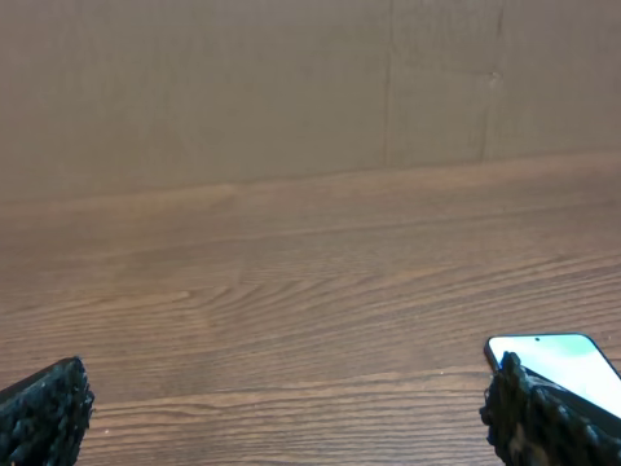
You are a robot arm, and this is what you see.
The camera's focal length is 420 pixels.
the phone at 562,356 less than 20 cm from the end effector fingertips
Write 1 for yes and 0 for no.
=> 0
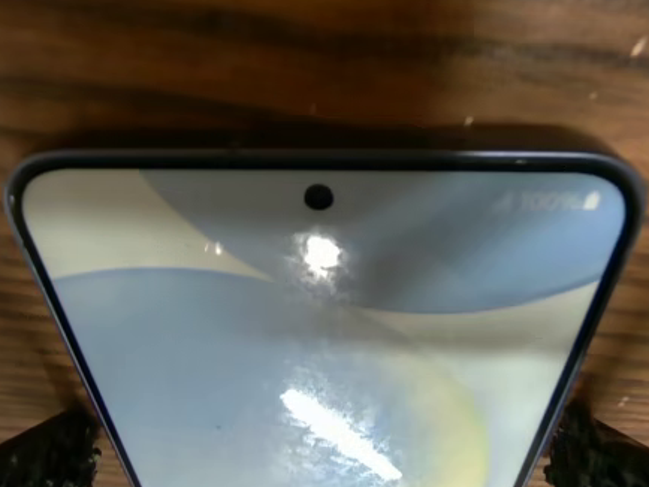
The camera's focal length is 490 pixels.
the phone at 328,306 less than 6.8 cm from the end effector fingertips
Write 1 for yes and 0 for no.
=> 1
